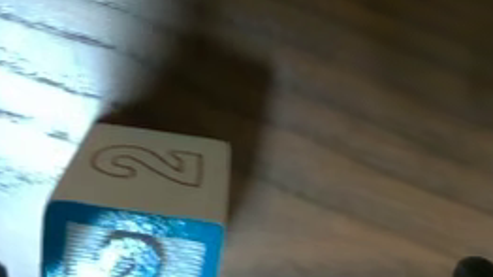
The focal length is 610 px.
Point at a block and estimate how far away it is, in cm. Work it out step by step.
Position in the image: (138, 208)
Edge pixels: (45, 226), (219, 253)
Size in pixels = sqrt((219 - 45)^2 + (253 - 226)^2) = 176 px
Physical size: about 2.9 cm
Depth = focal length * physical size / size in pixels = 610 * 2.9 / 176 = 10.1 cm
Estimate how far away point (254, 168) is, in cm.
13.0
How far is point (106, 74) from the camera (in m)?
0.124
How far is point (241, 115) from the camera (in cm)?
12.6
